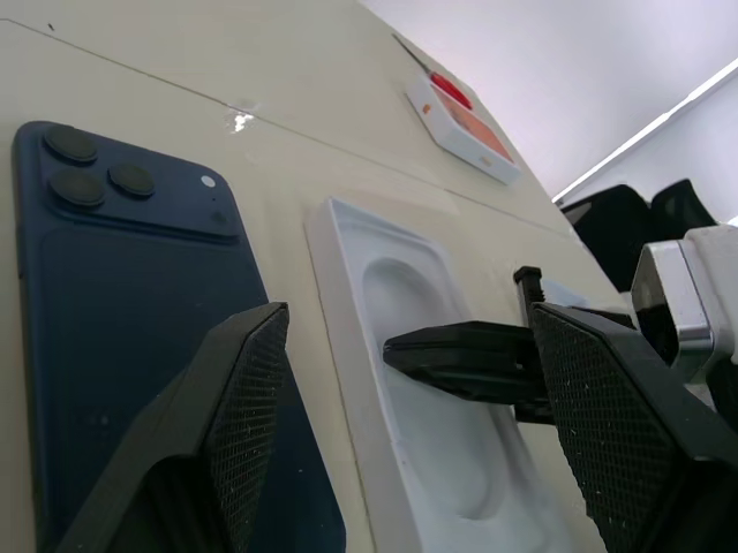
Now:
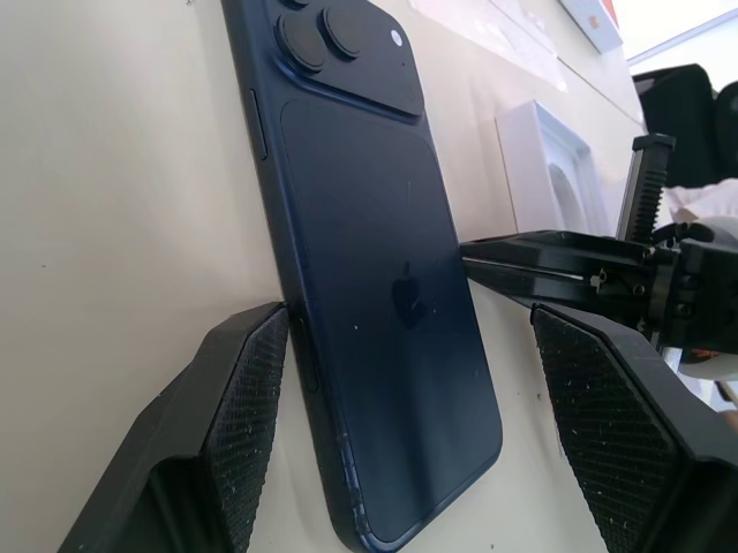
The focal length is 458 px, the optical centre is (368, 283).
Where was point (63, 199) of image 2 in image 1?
out of view
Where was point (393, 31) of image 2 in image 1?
[205, 177]
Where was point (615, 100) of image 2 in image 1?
[534, 221]
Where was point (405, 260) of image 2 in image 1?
hidden
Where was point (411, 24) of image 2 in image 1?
[245, 174]
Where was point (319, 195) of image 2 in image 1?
[77, 302]
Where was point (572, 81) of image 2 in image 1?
[468, 206]
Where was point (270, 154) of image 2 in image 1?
[21, 272]
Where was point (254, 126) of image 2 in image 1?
[13, 253]
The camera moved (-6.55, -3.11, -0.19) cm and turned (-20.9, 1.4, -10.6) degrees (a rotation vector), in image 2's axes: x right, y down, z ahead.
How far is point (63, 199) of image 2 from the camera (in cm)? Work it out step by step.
Match in image 1: out of view, so can't triangulate
Depth by eye ≈ 7.8 cm
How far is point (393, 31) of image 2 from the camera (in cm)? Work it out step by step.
Match in image 1: (205, 177)
Lens distortion: small
Corrected for the turn = (205, 177) rotated by (20.9, -1.4, 10.6) degrees = (204, -65)
Disparity in x = 204 − 393 = -189 px
Pixels from centre = 204 − 368 = -164 px
Depth = (focal length × move right − pixels from centre × move ahead) / disparity = (458 × (-6.55) − (-164) × (-0.19)) / (-189) = (-2999.9 − 31.16) / (-189) = -3031.06 / (-189) = 16.0 cm
